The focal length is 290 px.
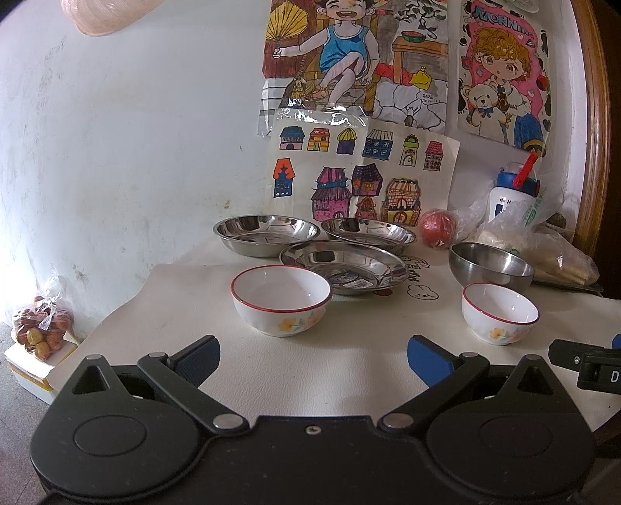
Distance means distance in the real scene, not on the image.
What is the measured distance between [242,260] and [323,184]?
25.3 centimetres

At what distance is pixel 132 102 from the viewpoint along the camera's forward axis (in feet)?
1.660

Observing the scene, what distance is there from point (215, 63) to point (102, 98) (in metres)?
0.339

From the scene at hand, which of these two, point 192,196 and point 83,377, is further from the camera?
point 192,196

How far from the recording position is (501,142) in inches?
18.94

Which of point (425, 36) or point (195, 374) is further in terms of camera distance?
point (425, 36)

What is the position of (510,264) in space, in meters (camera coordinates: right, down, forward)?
(0.275, -0.003, 0.339)

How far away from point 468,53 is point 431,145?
24.0 centimetres

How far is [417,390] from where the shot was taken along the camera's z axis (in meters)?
0.183

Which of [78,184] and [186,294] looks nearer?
[186,294]

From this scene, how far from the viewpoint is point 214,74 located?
48.1 cm

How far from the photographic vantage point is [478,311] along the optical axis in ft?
0.734

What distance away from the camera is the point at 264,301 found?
25.5cm

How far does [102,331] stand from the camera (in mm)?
203

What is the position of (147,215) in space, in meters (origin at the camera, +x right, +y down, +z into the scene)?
(-0.396, -0.124, 0.604)

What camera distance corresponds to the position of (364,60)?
0.450 m

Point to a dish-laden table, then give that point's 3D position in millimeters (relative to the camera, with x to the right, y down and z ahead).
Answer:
[349,373], at (26, 76, 199)

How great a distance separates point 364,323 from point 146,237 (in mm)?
595
